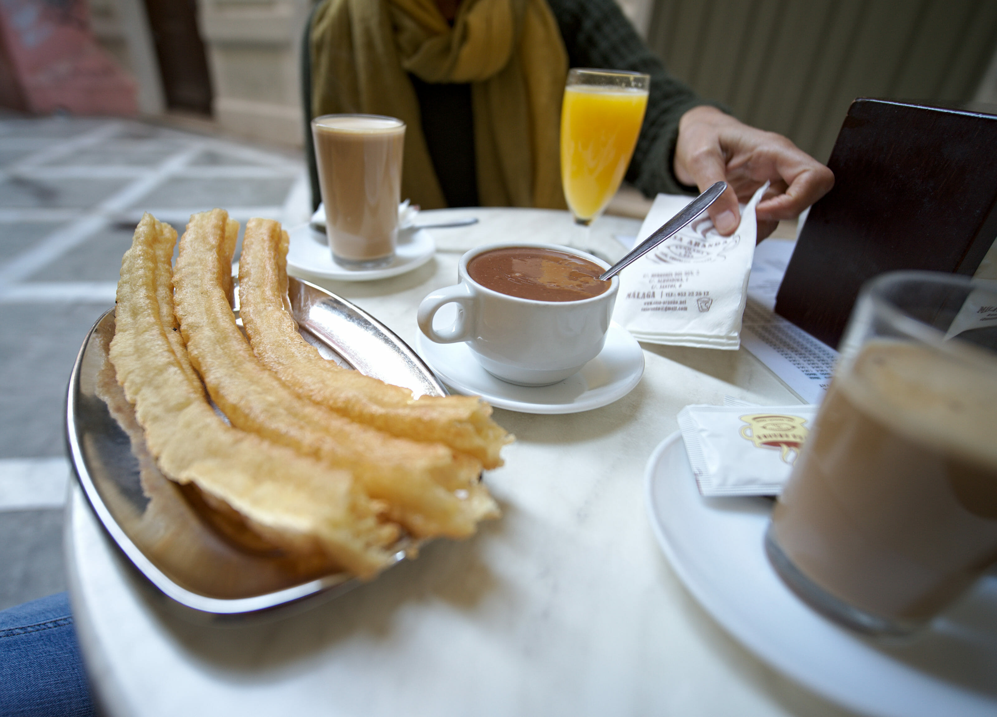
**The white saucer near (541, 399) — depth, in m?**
Somewhere near 0.380 metres.

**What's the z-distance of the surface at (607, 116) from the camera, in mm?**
The camera is 605 millimetres from the surface at (607, 116).

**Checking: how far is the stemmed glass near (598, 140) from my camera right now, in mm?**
623 millimetres, roughly.

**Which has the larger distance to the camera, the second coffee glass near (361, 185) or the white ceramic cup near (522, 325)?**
It's the second coffee glass.

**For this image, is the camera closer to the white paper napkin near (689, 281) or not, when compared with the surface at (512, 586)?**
no

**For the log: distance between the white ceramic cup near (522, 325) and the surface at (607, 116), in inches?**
It comes to 13.4 inches.

